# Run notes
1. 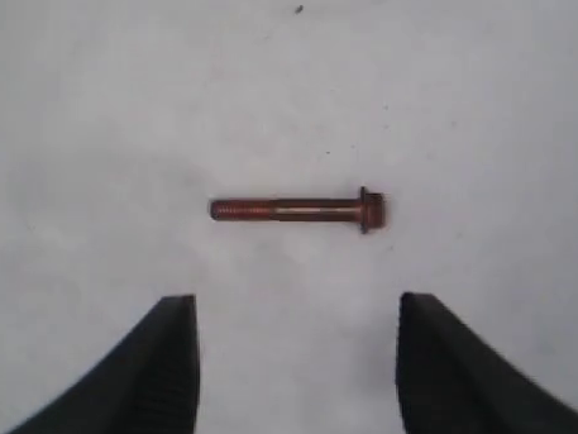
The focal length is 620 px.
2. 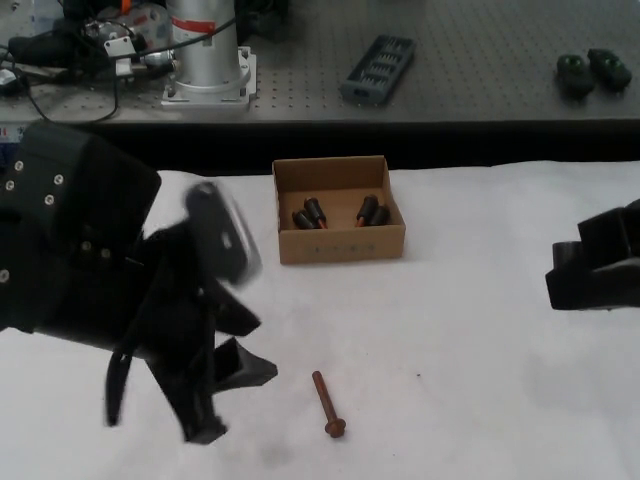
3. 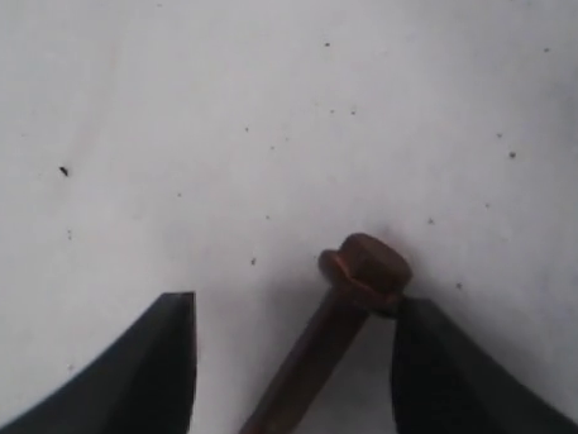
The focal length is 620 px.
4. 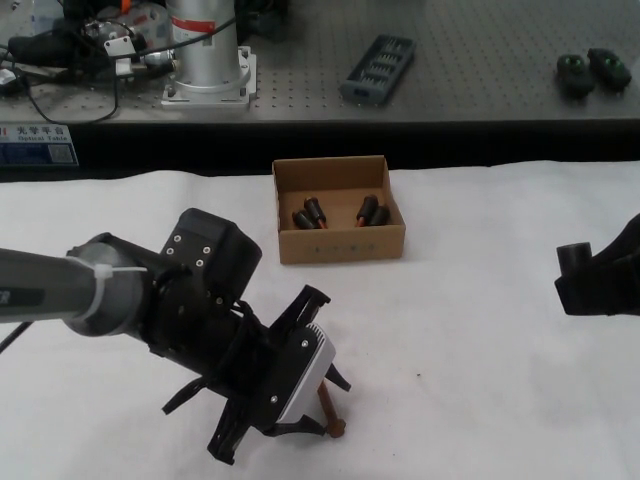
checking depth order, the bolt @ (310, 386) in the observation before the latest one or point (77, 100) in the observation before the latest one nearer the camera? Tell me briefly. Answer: Closer: the bolt @ (310, 386) in the observation before the latest one
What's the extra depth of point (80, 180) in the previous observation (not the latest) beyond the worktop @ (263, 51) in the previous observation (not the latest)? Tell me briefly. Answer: Point (80, 180) in the previous observation (not the latest) is 1.1 inches farther back.
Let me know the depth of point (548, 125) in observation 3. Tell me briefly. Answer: The camera is 4.3 inches from point (548, 125) in observation 3.
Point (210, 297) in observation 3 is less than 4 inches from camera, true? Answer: No
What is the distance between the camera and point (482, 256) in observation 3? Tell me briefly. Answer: Roughly 4.5 inches from the viewpoint.
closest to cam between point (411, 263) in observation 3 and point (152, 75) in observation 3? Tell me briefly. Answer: The nearer one is point (411, 263) in observation 3.
